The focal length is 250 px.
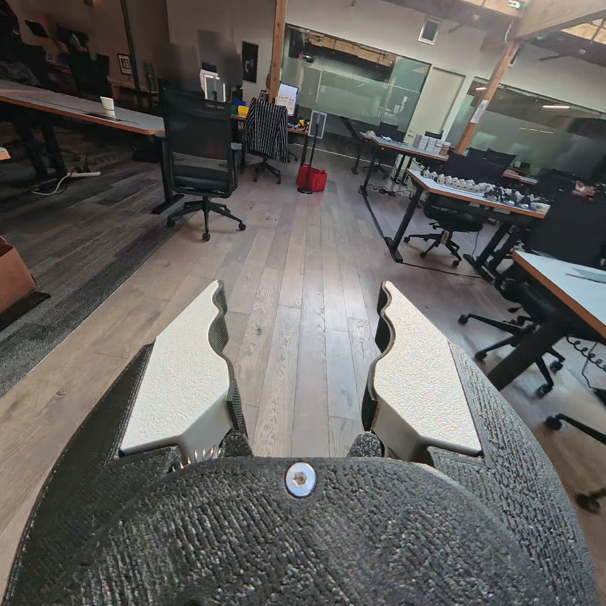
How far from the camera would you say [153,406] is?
0.068 meters

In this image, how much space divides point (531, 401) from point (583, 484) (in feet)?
1.425

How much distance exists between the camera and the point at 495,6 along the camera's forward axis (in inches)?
190.15

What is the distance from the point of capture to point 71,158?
3139 mm

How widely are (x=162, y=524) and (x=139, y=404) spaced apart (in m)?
0.033

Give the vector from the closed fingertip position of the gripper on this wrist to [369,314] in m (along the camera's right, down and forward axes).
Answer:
(0.495, 0.100, 1.747)

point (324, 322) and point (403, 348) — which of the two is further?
point (324, 322)

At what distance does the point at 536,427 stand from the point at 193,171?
9.340ft

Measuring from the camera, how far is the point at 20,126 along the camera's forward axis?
2.279 metres

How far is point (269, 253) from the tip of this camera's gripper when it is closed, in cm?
220.8

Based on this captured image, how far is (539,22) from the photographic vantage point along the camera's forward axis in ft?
14.932

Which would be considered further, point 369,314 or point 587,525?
point 369,314

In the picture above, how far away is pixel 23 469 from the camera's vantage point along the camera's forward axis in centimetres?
85.1

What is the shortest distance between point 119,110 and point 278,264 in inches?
84.02

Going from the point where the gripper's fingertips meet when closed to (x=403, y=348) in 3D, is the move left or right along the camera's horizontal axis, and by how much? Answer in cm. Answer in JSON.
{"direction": "right", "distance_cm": 3.5}

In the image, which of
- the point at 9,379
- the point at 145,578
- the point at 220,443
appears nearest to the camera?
the point at 145,578

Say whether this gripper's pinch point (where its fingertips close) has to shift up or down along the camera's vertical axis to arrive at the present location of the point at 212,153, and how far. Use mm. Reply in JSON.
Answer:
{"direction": "up", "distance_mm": 1150}

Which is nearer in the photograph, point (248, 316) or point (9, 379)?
point (9, 379)

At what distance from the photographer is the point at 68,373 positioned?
112.3cm

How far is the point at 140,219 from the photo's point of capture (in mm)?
2338

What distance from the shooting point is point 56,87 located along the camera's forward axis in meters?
4.065

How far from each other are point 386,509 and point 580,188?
5018 mm

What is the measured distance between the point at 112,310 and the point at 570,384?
9.729 ft

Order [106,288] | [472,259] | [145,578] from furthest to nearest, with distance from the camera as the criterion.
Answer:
[472,259] > [106,288] > [145,578]

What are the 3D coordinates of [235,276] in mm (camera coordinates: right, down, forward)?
(-509, -203, 1931)

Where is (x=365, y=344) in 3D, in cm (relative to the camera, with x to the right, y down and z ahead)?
(40.3, 26.6, 164.3)

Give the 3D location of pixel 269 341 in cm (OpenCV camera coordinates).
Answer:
(-20.0, 22.6, 150.1)
